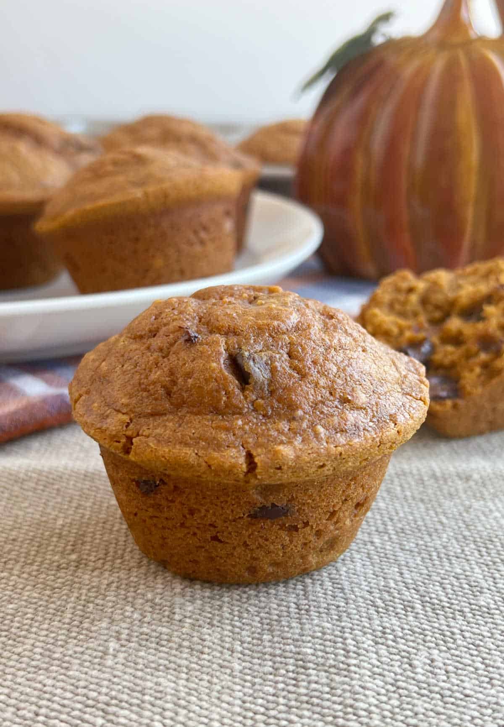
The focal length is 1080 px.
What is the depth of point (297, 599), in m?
0.238
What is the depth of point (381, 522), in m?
0.263
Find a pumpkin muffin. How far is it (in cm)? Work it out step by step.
Pixel: (247, 428)
Edge pixels: (87, 431), (419, 425)
Size in pixels = sqrt((419 - 87)^2 + (431 - 425)^2) = 332 px
Real size: about 7.3 cm
Distance from the camera = focal length * real size / size in pixels = 1080 * 7.3 / 332 = 23.7 cm
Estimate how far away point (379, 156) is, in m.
0.398
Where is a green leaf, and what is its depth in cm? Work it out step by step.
Pixel: (350, 50)
Edge pixels: (300, 92), (394, 13)
Size in pixels = sqrt((394 - 300)^2 + (92 - 13)^2) = 123 px
Real size: about 4.7 cm
Distance from the camera = focal length * real size / size in pixels = 1080 * 4.7 / 123 = 41.3 cm
